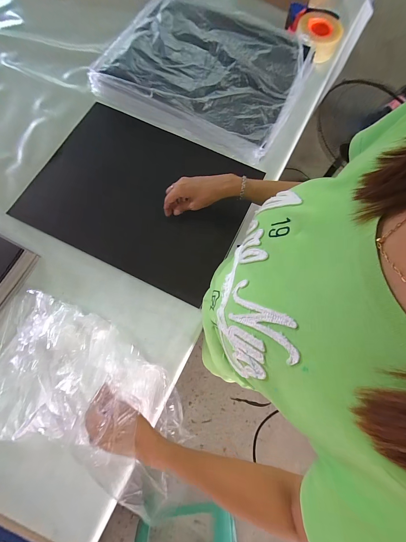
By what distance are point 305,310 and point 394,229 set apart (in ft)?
0.278

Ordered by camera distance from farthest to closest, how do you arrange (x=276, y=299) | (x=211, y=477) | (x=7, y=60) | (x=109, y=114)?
(x=7, y=60)
(x=109, y=114)
(x=211, y=477)
(x=276, y=299)

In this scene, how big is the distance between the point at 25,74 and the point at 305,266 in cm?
100.4

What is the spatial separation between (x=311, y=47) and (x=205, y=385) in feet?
4.742

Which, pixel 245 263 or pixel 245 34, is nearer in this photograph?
pixel 245 263

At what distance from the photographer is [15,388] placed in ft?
1.511

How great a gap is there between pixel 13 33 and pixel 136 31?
37.1 cm

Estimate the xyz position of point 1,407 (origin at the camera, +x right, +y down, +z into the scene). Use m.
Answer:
(-0.379, 0.258, 0.452)

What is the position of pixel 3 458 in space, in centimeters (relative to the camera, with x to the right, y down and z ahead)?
(-36.9, 34.8, 44.5)

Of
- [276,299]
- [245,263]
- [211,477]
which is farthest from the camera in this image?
[211,477]

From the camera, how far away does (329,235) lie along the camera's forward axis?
0.193 meters

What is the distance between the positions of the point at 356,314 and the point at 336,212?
9.0cm

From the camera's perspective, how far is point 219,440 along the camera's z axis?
1221 mm

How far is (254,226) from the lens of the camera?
0.287 meters

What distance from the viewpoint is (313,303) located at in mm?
187

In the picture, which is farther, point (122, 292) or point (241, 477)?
point (122, 292)

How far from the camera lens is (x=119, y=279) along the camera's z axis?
534 millimetres

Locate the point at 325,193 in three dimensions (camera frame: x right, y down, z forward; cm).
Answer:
(11.6, -7.3, 21.7)

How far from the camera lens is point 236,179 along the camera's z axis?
0.425 m

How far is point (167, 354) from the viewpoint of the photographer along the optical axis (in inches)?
19.27

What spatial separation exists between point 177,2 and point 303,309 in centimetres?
100.6

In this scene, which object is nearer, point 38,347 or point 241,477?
point 241,477

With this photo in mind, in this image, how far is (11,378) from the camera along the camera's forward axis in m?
0.467
